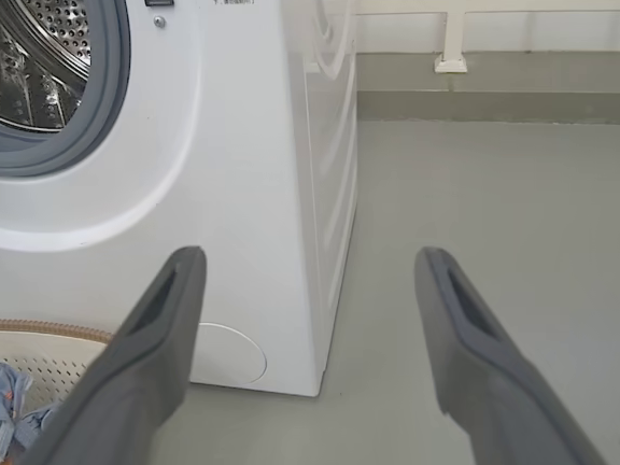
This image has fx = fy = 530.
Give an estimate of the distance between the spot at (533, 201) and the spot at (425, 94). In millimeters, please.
338 mm
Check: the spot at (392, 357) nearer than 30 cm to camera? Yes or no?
no
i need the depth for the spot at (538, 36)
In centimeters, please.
116.8 cm
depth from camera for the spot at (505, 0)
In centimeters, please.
103.8 cm
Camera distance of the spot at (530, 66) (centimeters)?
113.9 cm
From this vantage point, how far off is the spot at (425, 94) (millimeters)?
1084 mm
